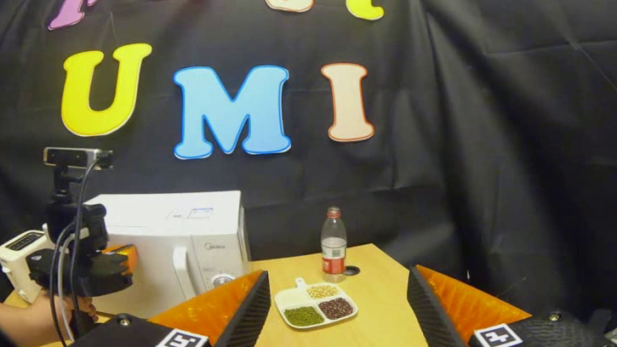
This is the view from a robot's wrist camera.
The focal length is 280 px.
The range from the camera to point (206, 54) is 72.4cm.
Relative to the camera, point (305, 304) sits at a depth of 52.9cm.
Comparing point (540, 167) and point (394, 327), the more distant object is point (540, 167).
The camera's distance to point (322, 320) comes out to 47.0cm.
Along the camera's viewing axis, point (402, 295) is 54.0cm out.
The scene depth at point (126, 136) is 67.2cm.
The actual distance between point (540, 167) and point (394, 327) is close to 61.7cm.
